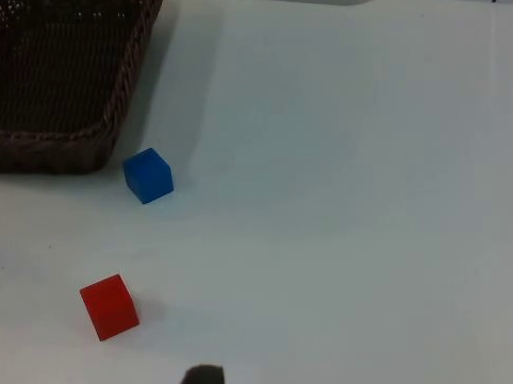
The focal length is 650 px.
After a top-bottom mirror of this image, would the block at (108, 300) sit in the right or left half?
=> Left
Counting pixel columns from the left edge, does the basket at (27, 67) come after the middle column?
=> No
Which half of the photo should I crop off to keep the block at (108, 300), left or right?
=> Right
A hand reaching in from which edge of the photo is less likely to knock the basket at (27, 67), left or right?
=> Right
